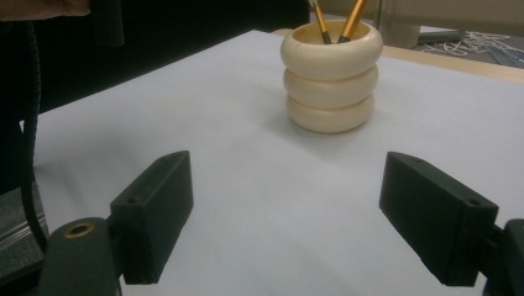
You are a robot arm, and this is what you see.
The cream ribbed cup located at x=331, y=70: how wide?
Answer:
0.094 m
What's the distance from my viewpoint to the cream ribbed cup located at x=331, y=70?
Answer:
0.249 m
